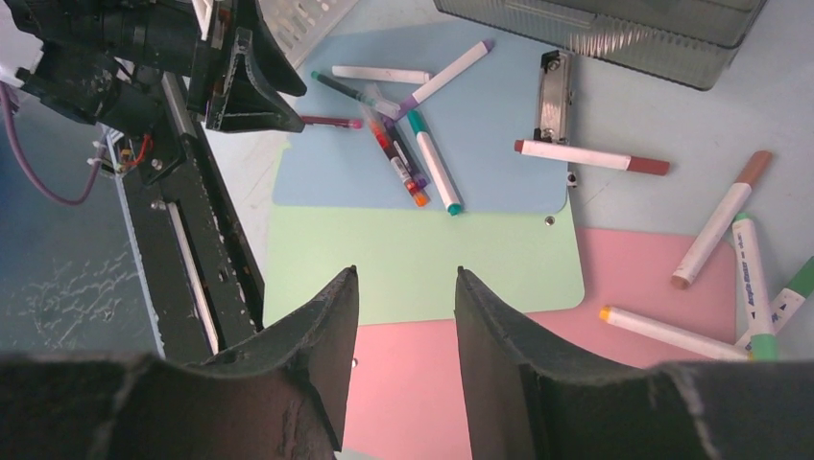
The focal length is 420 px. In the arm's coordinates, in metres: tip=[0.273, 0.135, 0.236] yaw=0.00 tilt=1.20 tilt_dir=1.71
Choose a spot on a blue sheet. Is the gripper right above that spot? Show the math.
Blue sheet: pixel (334, 172)
Going straight down, the gripper lands at: (494, 318)
Offset right in the picture ≈ -0.161 m
Offset up in the picture ≈ 0.157 m
Picture right, in the arm's axes = (cos(yaw), sin(yaw)) = (cos(0.00), sin(0.00)) = (1.000, 0.000)
Picture up, in the arm's axes = (-sin(yaw), cos(yaw)) = (0.000, 1.000)
Move = offset right * picture right + offset up * picture up = -0.161 * (1.000, 0.000) + 0.157 * (0.000, 1.000) = (-0.161, 0.157) m
Target = tip + move = (0.273, 0.135) + (-0.161, 0.157) = (0.112, 0.292) m
Distance to move = sqrt((-0.161)^2 + 0.157^2) = 0.225 m
Lined up (within 0.02 m)? 0.225 >= 0.02, so no
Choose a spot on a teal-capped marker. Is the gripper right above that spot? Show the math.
Teal-capped marker: pixel (439, 174)
Going straight down, the gripper lands at: (494, 318)
Offset right in the picture ≈ -0.041 m
Offset up in the picture ≈ 0.131 m
Picture right, in the arm's axes = (cos(yaw), sin(yaw)) = (cos(0.00), sin(0.00)) = (1.000, 0.000)
Picture up, in the arm's axes = (-sin(yaw), cos(yaw)) = (0.000, 1.000)
Move = offset right * picture right + offset up * picture up = -0.041 * (1.000, 0.000) + 0.131 * (0.000, 1.000) = (-0.041, 0.131) m
Target = tip + move = (0.273, 0.135) + (-0.041, 0.131) = (0.232, 0.266) m
Distance to move = sqrt((-0.041)^2 + 0.131^2) = 0.137 m
Lined up (within 0.02 m)? 0.137 >= 0.02, so no
